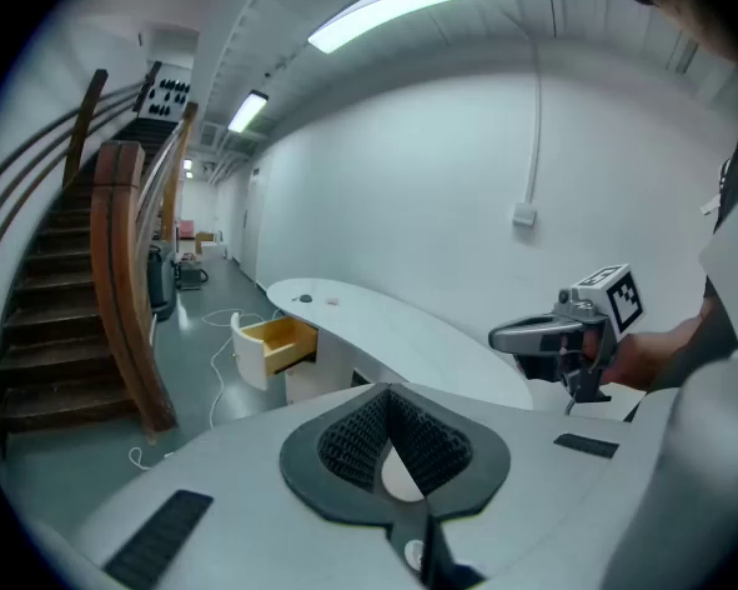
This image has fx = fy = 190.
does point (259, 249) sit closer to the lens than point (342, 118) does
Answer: Nope.
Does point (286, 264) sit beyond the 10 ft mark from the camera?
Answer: Nope.
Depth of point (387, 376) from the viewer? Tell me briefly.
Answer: Estimated at 4.1 ft.
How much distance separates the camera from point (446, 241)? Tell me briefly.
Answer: Around 2.9 ft.
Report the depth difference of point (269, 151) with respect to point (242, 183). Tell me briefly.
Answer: Close to -3.1 ft.
